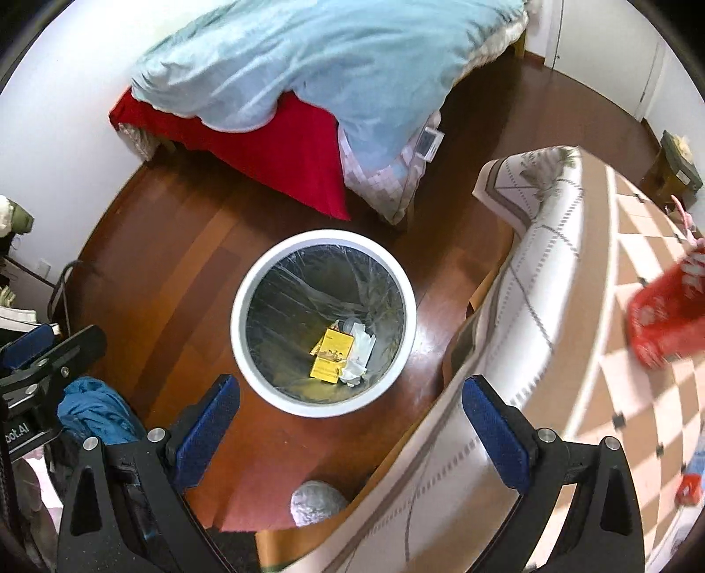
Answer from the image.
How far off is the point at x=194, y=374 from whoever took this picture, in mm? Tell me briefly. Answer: The camera sees the point at x=194, y=374 at a depth of 640 millimeters.
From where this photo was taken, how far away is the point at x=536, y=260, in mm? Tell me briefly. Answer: The distance between the lens and the point at x=536, y=260 is 183 millimeters.
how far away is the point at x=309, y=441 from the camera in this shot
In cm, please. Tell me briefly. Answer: The camera is separated from the point at x=309, y=441 by 53.9 centimeters.
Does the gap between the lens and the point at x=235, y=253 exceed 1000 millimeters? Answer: No.
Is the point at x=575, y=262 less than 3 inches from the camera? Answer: No.
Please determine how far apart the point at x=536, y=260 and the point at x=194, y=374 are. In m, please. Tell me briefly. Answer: The straight-line distance between the point at x=536, y=260 and the point at x=194, y=374 is 0.781 meters.
